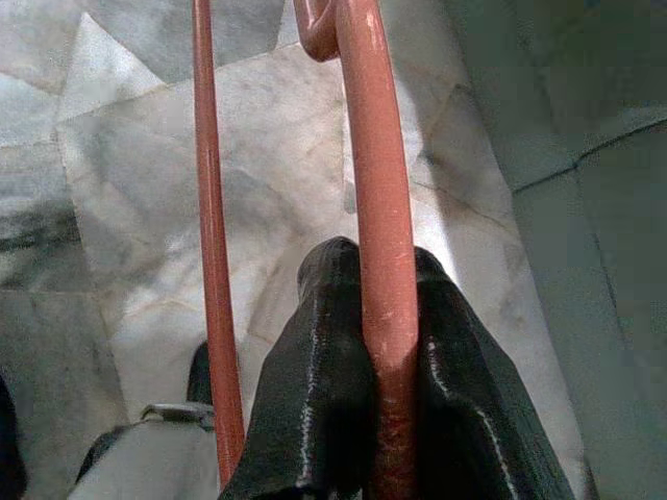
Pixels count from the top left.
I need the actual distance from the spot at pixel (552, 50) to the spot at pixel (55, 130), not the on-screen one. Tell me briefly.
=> Looks like 0.666m.
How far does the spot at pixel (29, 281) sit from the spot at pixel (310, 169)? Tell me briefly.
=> Estimated: 0.433m.
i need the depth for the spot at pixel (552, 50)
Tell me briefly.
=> It's roughly 0.464m from the lens.
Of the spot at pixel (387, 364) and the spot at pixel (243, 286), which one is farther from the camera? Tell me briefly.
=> It would be the spot at pixel (243, 286).
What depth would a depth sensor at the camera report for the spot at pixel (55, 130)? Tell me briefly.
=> It's about 0.616m away.
